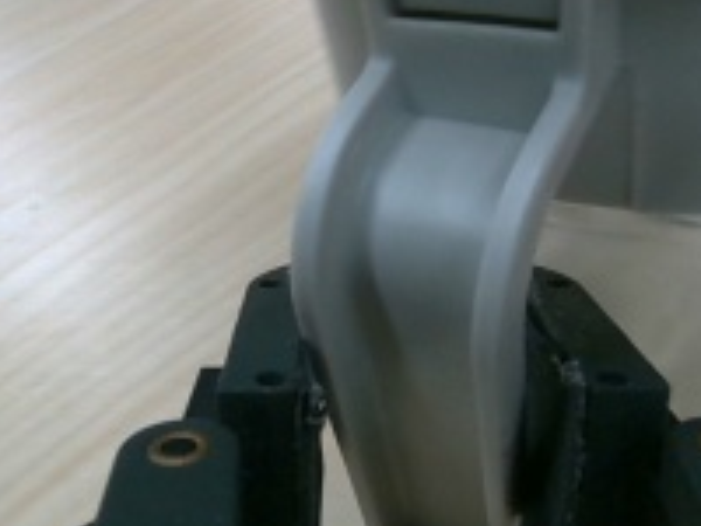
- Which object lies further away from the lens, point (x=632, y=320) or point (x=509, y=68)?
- Point (x=632, y=320)
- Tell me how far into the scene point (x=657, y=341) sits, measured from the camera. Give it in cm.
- ~15.4 centimeters
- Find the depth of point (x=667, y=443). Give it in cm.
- ~7.0 centimeters
